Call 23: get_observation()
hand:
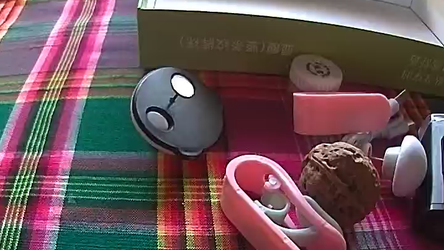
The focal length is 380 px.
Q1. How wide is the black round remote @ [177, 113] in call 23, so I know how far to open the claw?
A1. 41mm

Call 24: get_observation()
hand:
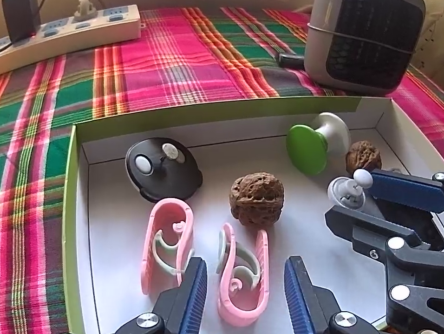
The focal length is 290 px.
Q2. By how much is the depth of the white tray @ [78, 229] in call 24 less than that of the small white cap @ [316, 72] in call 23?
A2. 53mm

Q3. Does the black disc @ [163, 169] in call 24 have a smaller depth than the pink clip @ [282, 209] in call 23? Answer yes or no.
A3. No

